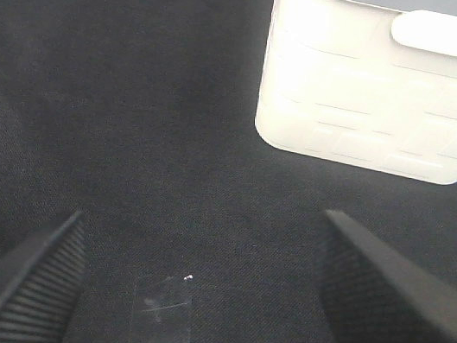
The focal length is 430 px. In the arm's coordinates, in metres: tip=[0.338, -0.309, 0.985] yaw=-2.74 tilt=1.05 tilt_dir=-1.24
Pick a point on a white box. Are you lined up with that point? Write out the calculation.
White box: pixel (373, 66)
Spot straight below the gripper: below the image
Error right in the image ≈ 0.145 m
Error up in the image ≈ 0.188 m
Image right, in the arm's axes = (cos(yaw), sin(yaw)) = (cos(-2.74), sin(-2.74)) = (-0.920, -0.391)
Image up, in the arm's axes = (-sin(yaw), cos(yaw)) = (0.391, -0.920)
Move = error right × image right + error up × image up = 0.145 × (-0.920, -0.391) + 0.188 × (0.391, -0.920) = (-0.060, -0.230) m
Target = tip + move = (0.338, -0.309) + (-0.060, -0.230) = (0.278, -0.539) m
Length of the move = √((-0.060)² + (-0.230)²) = 0.238 m
Lined up (within 0.02 m)? 0.238 ≥ 0.02, so no
